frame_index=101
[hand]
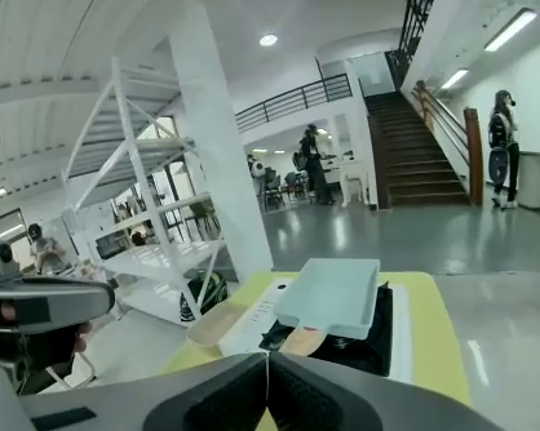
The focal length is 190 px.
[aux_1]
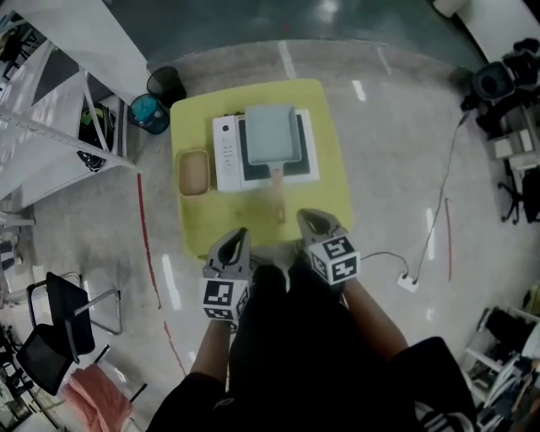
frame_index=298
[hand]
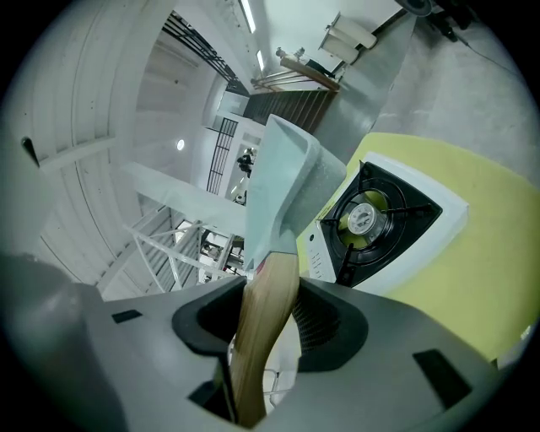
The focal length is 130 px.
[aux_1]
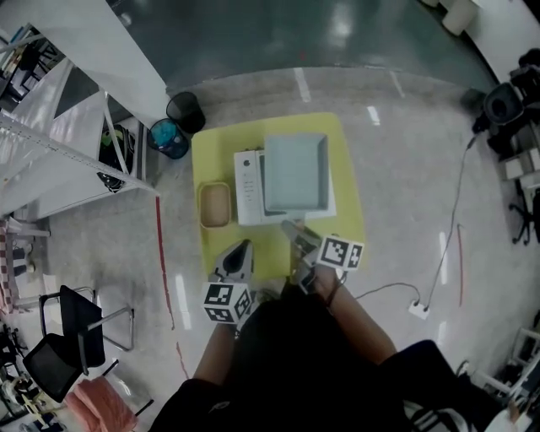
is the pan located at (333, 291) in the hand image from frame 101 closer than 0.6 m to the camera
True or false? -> true
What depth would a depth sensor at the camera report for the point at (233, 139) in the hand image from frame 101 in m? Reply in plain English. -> Its depth is about 1.31 m.
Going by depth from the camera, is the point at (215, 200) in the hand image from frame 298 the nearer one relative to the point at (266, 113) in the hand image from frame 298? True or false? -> true
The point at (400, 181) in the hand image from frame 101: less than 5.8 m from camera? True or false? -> true
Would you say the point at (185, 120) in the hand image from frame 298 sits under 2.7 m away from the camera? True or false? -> false
